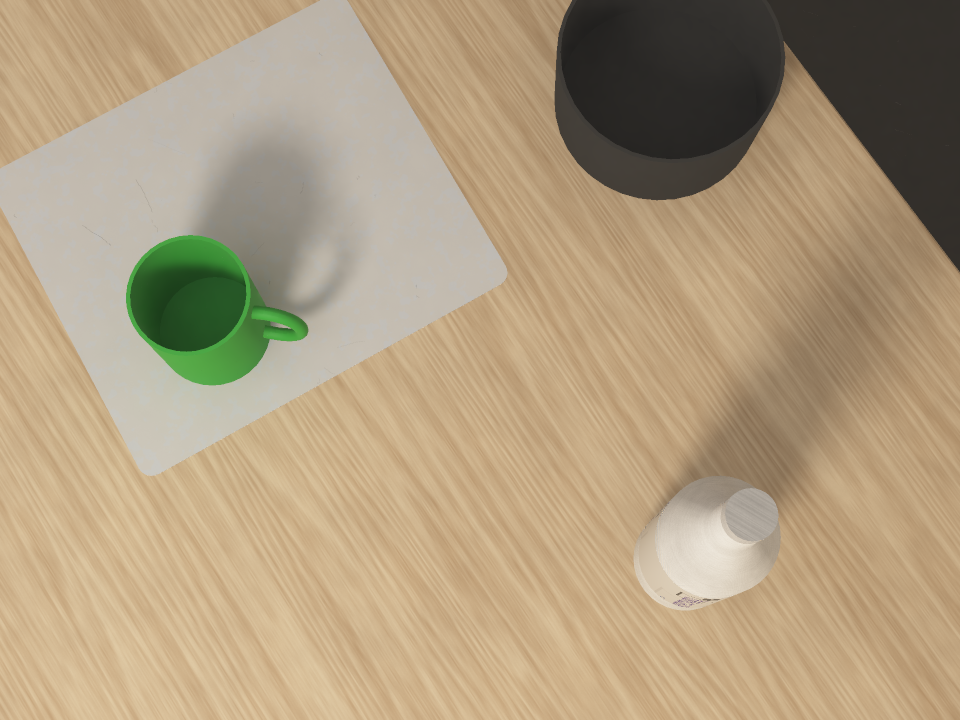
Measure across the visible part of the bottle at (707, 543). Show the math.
Real size ≈ 7.4 cm
Edge pixels: (667, 503), (751, 587)
Size in pixels = √((751 - 667)² + (587 - 503)²) = 119 px
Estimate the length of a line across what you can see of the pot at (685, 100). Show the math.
Real size ≈ 16.7 cm
Edge pixels: (554, 100), (775, 100)
Size in pixels = 775 - 554 = 221 px
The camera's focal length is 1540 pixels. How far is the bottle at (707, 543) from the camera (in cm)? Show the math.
Distance from the camera = focal length · real size / size in pixels = 1540 · 7.4 / 119 = 95.8 cm
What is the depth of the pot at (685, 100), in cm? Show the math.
Distance from the camera = focal length · real size / size in pixels = 1540 · 16.7 / 221 = 116.4 cm
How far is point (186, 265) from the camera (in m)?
1.162
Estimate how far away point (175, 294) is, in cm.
120.1
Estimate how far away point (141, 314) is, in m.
1.129
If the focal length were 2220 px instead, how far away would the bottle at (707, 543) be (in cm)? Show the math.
Distance from the camera = focal length · real size / size in pixels = 2220 · 7.4 / 119 = 138.1 cm
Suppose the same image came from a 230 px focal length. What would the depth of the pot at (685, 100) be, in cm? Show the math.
Distance from the camera = focal length · real size / size in pixels = 230 · 16.7 / 221 = 17.4 cm
